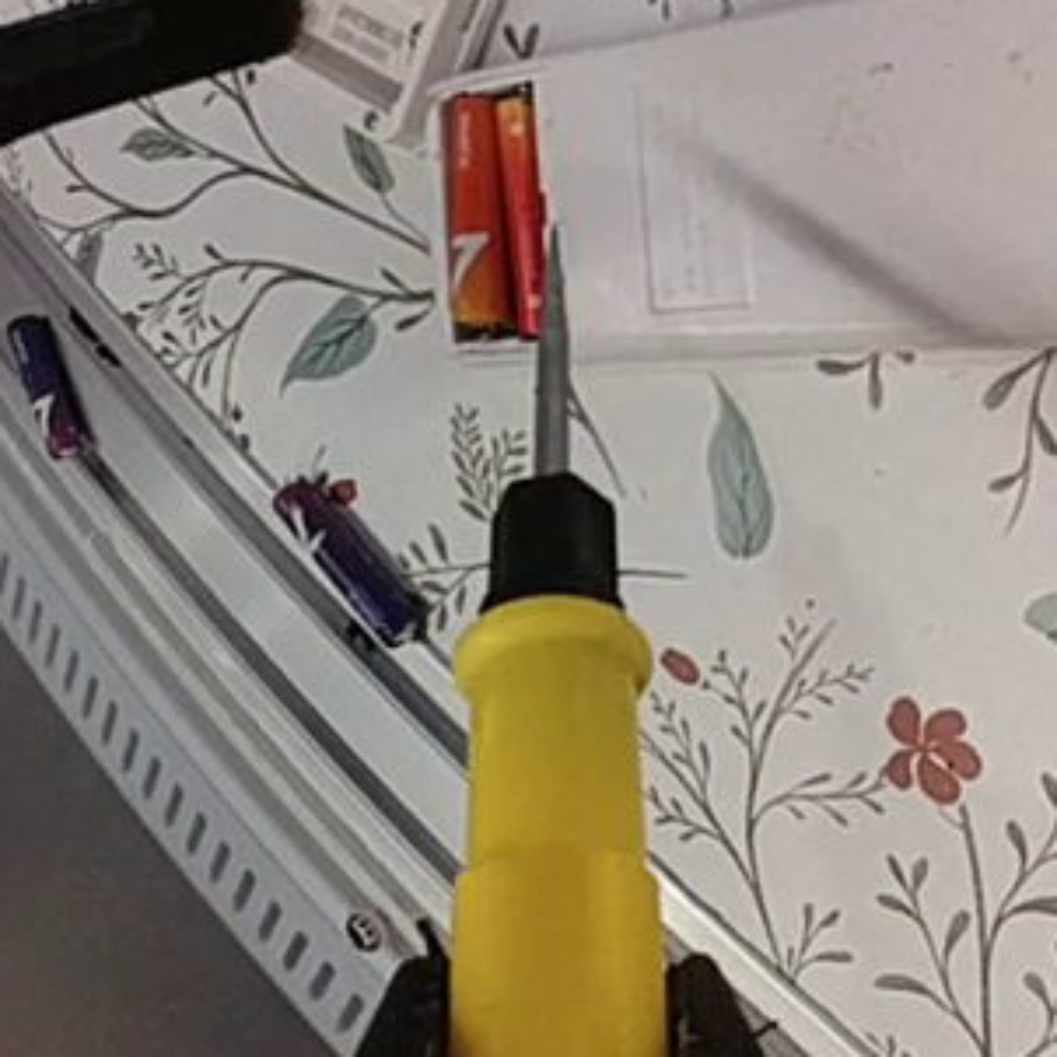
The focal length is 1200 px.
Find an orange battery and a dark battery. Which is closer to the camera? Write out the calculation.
Orange battery: pixel (474, 127), depth ≈ 21.3 cm
Dark battery: pixel (323, 523), depth ≈ 25.6 cm
Comparison: 21.3 < 25.6
Closer: orange battery
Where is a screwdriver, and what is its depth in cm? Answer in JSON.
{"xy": [558, 1055], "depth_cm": 7.4}
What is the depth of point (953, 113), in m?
0.16
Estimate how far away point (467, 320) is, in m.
0.21
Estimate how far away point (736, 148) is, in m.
0.18
